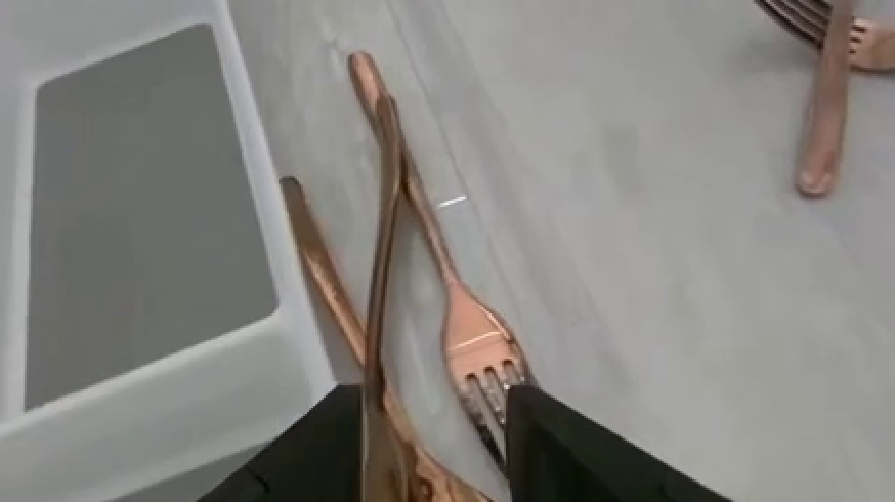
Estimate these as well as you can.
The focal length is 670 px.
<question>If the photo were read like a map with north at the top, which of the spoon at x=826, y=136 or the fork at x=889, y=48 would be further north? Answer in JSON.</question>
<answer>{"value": "the fork"}</answer>
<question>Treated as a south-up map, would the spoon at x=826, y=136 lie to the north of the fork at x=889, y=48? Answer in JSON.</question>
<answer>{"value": "yes"}</answer>
